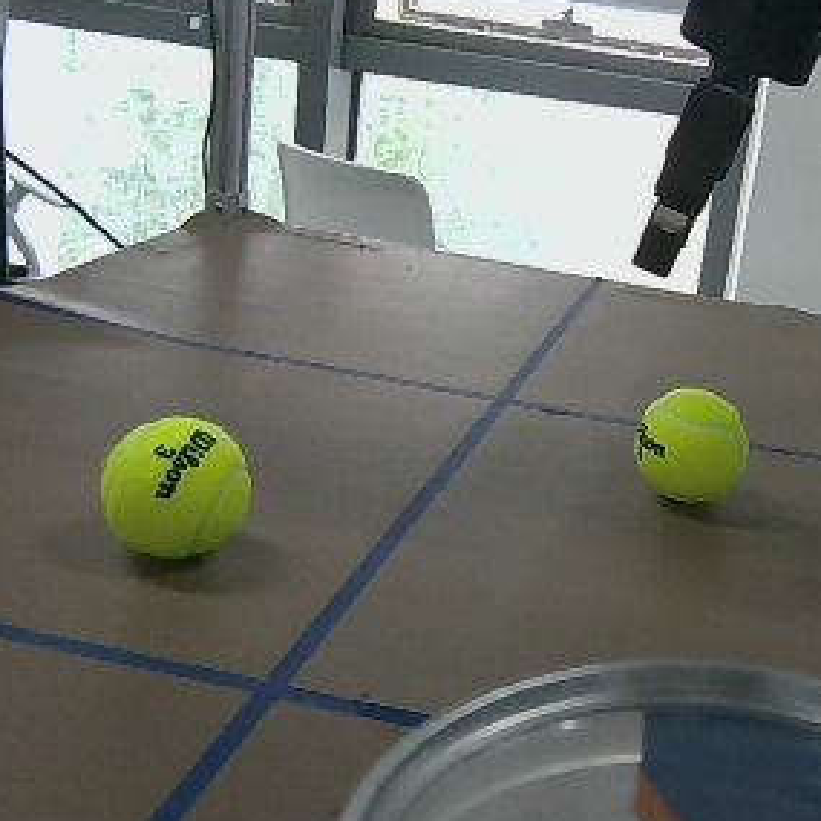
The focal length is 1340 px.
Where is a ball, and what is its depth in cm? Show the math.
Position in the image: (171, 482)
Endpoints: (102, 486), (249, 486)
Span in pixels = 249 − 102 = 147 px
Physical span ≈ 6.7 cm
Depth = focal length × physical span ÷ span in pixels = 1340 × 6.7 ÷ 147 = 61.1 cm
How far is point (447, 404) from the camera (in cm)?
90.7
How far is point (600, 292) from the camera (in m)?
1.251
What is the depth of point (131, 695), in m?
0.538
